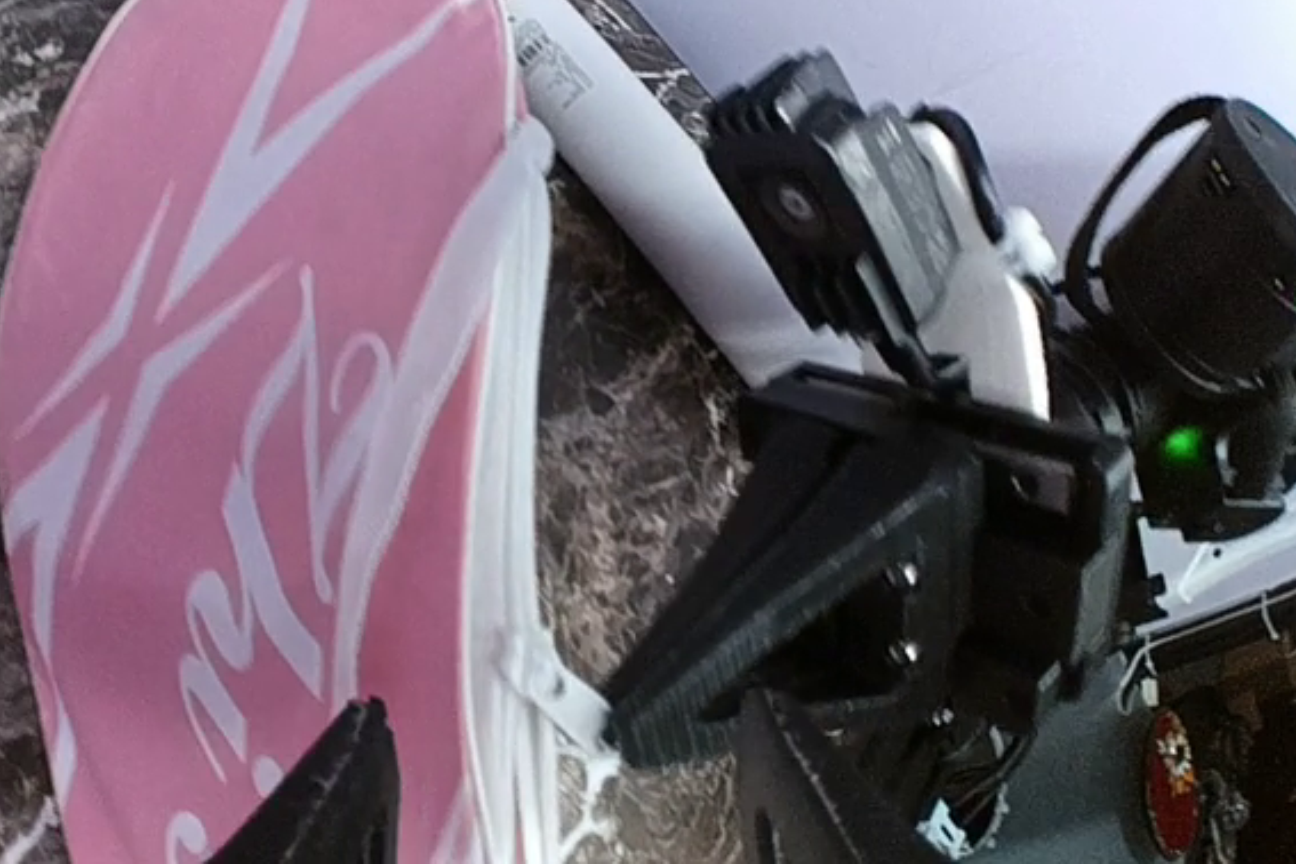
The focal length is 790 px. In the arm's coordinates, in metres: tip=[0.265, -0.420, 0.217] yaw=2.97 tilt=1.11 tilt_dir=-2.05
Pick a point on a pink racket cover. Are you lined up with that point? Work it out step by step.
Pink racket cover: at (280, 133)
Where the gripper would land, going straight down: (443, 746)
Offset right in the picture: about -0.051 m
Offset up in the picture: about 0.134 m
Picture right, in the arm's axes = (cos(yaw), sin(yaw)) = (cos(2.97), sin(2.97)) = (-0.985, 0.171)
Picture up, in the arm's axes = (-sin(yaw), cos(yaw)) = (-0.171, -0.985)
Move = offset right * picture right + offset up * picture up = -0.051 * (-0.985, 0.171) + 0.134 * (-0.171, -0.985) = (0.027, -0.141) m
Target = tip + move = (0.265, -0.420) + (0.027, -0.141) = (0.292, -0.561) m
Distance to move = sqrt(0.027^2 + (-0.141)^2) = 0.144 m
Lined up (within 0.02 m)? 0.144 >= 0.02, so no
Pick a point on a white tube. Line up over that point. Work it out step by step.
White tube: at (613, 131)
Where the gripper would land, going straight down: (443, 746)
Offset right in the picture: about 0.122 m
Offset up in the picture: about 0.317 m
Picture right, in the arm's axes = (cos(yaw), sin(yaw)) = (cos(2.97), sin(2.97)) = (-0.985, 0.171)
Picture up, in the arm's axes = (-sin(yaw), cos(yaw)) = (-0.171, -0.985)
Move = offset right * picture right + offset up * picture up = 0.122 * (-0.985, 0.171) + 0.317 * (-0.171, -0.985) = (-0.174, -0.291) m
Target = tip + move = (0.265, -0.420) + (-0.174, -0.291) = (0.091, -0.711) m
Distance to move = sqrt((-0.174)^2 + (-0.291)^2) = 0.339 m
Already lined up (within 0.02 m)? 0.339 >= 0.02, so no
